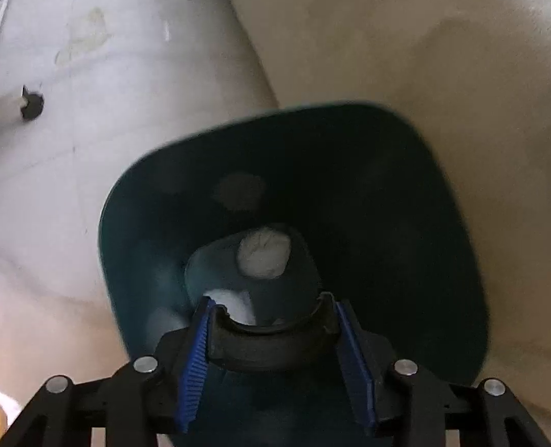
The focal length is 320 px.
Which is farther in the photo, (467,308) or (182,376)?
(467,308)

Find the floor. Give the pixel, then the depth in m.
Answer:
(98,102), 0.440 m

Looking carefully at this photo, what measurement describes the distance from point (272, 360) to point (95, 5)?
76.3 cm

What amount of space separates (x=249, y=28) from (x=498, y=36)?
386 millimetres

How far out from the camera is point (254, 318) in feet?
1.297

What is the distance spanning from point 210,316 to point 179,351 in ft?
0.084

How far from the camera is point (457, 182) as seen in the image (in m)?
0.181

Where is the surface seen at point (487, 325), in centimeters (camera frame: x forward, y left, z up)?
(17.4, -14.8, -7.1)

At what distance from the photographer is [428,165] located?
7.70 inches

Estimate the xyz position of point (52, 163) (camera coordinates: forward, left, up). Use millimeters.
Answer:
(403, 355, 96)

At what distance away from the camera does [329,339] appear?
112mm

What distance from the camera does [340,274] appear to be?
15.17 inches

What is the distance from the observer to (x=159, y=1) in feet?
1.674

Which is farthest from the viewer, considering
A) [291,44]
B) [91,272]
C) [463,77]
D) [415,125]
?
[91,272]

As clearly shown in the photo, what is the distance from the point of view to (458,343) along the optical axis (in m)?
0.197

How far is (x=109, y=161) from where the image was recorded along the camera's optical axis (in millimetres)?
424

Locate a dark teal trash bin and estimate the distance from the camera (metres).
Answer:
(404,219), 0.240 metres

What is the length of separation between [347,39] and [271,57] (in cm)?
17.2

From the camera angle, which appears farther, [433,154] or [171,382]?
[433,154]
